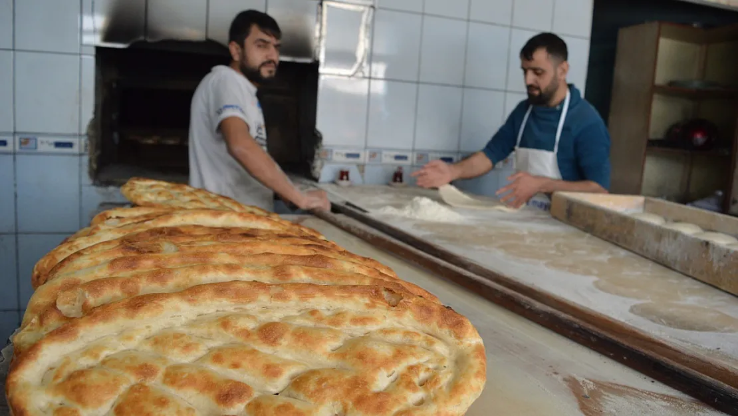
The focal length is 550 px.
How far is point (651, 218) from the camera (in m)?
2.09
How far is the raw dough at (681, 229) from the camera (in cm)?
190.5
